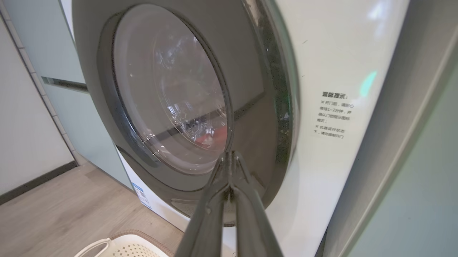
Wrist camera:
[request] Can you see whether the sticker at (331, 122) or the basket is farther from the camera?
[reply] the basket
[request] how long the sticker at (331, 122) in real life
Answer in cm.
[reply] around 5.0cm
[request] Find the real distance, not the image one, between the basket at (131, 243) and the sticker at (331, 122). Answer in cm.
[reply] around 56.9cm
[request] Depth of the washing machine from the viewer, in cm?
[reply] around 15.9cm
